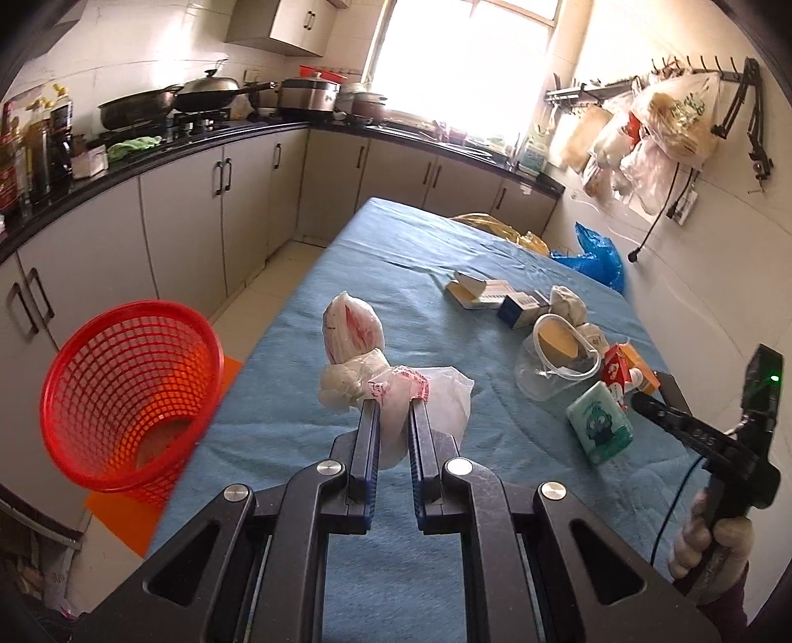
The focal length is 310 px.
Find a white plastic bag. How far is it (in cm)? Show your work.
Position in the image: (350, 322)
Endpoints: (323, 334), (376, 315)
Size in the image = √((376 − 323)² + (334 − 315)²) = 56 px
Real size ≈ 2.7 cm
Depth = focal length × real size / size in the image = 310 × 2.7 / 56 = 14.9 cm
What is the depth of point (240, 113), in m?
1.16
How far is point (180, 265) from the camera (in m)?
0.82
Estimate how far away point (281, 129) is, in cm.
110.7
